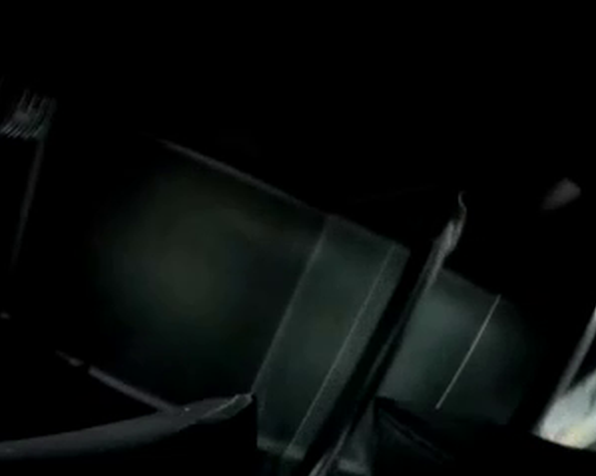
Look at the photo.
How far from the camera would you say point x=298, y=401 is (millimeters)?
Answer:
304 mm
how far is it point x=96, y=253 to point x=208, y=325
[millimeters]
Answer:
142 mm
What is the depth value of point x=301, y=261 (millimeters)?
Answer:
294 mm
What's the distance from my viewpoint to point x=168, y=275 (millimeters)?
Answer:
291 mm
